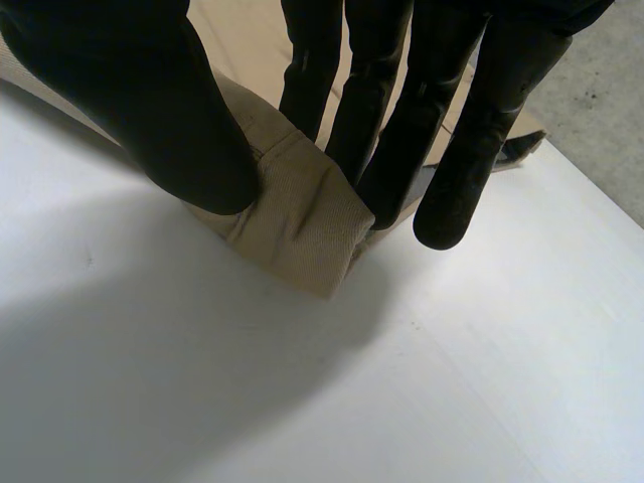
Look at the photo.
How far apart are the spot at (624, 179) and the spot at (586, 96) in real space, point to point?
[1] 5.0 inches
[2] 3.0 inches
[1]
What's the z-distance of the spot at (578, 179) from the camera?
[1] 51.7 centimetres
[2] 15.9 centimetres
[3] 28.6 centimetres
[1]
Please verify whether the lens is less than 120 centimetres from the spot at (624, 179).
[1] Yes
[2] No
[1]
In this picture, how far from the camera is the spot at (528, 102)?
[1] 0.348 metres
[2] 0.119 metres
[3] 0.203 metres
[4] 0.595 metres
[4]
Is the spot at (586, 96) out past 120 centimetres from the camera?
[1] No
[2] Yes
[1]
